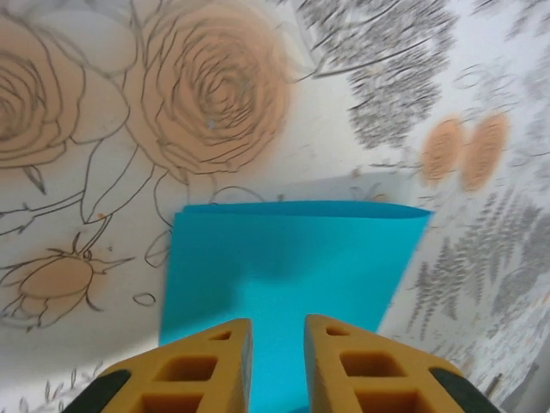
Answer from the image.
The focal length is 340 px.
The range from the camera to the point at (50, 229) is 3 inches.
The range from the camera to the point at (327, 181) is 4 inches.
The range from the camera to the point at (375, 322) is 6 inches.
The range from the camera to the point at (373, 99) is 4 inches.
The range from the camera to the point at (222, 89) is 3 inches.
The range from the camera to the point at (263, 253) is 4 inches.
